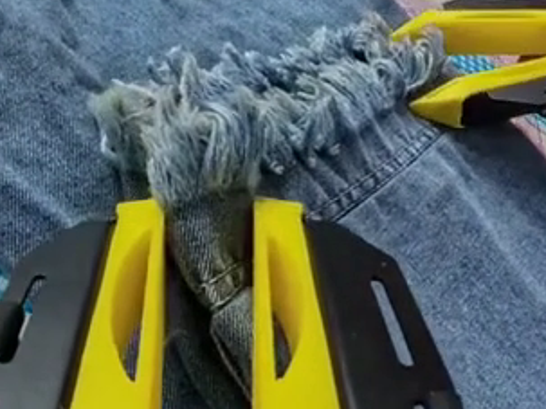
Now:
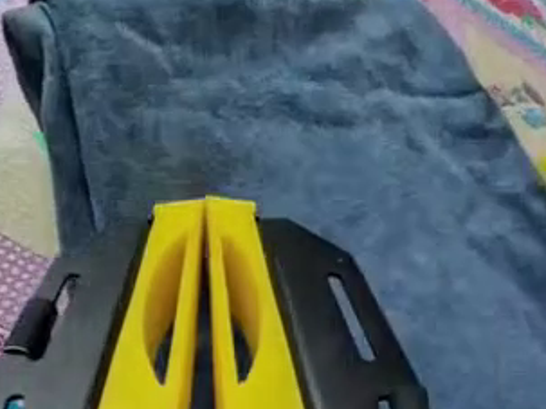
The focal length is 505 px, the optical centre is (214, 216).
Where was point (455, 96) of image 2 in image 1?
moved
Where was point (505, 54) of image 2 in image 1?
out of view
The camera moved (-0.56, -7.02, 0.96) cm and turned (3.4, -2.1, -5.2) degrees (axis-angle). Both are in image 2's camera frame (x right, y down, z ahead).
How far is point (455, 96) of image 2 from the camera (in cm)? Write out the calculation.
Same point in image 1: it moved, so can't triangulate
Estimated depth ~ 28.3 cm
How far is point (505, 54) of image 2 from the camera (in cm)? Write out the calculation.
Same point in image 1: out of view, so can't triangulate
Estimated depth ~ 46.7 cm
